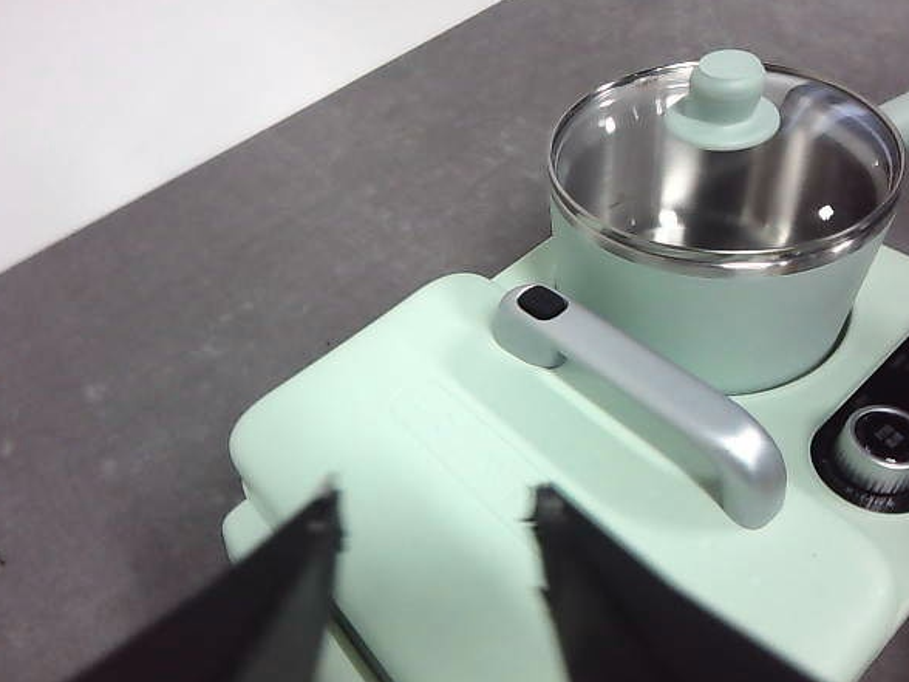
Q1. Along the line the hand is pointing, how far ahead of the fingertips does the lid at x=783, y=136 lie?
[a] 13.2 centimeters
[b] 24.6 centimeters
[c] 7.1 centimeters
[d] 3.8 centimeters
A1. b

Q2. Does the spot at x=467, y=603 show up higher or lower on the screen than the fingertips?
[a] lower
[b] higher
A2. a

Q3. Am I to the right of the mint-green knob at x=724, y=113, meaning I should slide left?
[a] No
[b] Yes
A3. a

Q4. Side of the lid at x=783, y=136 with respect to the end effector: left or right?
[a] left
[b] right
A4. b

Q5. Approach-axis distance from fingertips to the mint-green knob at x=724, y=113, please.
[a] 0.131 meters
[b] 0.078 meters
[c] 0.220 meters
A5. c

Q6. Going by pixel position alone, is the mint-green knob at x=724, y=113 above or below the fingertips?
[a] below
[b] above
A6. b

